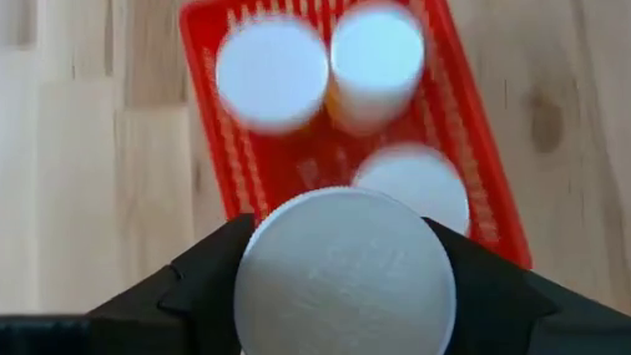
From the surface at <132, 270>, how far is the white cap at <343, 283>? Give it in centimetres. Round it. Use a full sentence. distance from the surface at <132, 270> to the white cap at <343, 283> is roughly 18 cm
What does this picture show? A black gripper holds a round white-topped container over a red basket with three more white-topped containers, on a light wooden surface.
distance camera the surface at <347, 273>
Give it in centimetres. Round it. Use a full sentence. The estimated depth of the surface at <347, 273> from the camera is 8 cm.
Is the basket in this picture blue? No, it's red.
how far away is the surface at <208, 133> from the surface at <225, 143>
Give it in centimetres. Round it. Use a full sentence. The straight-line distance between the surface at <225, 143> and the surface at <208, 133> is 1 cm.
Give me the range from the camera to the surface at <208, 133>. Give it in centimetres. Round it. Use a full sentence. Looking through the camera, the surface at <208, 133> is about 17 cm away.
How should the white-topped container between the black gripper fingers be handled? Keep a steady, moderate grip on its sides and hold it upright so it doesn't slip or hit the others.
